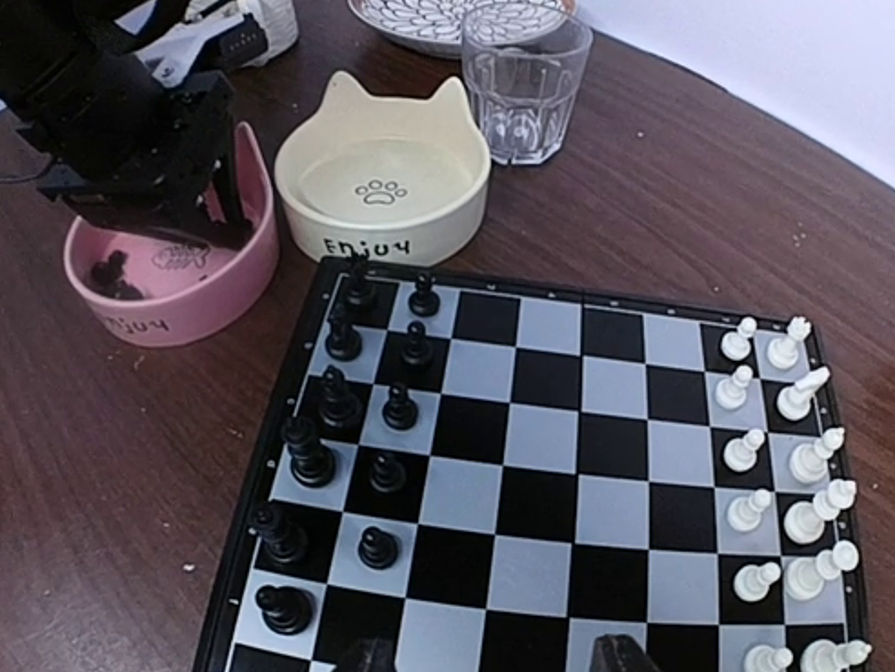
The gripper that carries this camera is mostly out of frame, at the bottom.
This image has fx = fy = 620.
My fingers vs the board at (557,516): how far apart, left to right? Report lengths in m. Right by 0.029 m
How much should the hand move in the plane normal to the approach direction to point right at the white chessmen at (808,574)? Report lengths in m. Right by 0.136 m, down by 0.096 m
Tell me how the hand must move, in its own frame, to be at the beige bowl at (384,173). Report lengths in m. Left by 0.066 m, up by 0.030 m, forward by 0.327 m
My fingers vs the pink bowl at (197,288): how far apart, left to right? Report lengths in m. Left by 0.145 m
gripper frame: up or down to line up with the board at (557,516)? Down
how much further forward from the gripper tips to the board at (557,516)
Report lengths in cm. About 13.6 cm
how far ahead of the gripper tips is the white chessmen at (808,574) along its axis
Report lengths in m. About 0.104 m
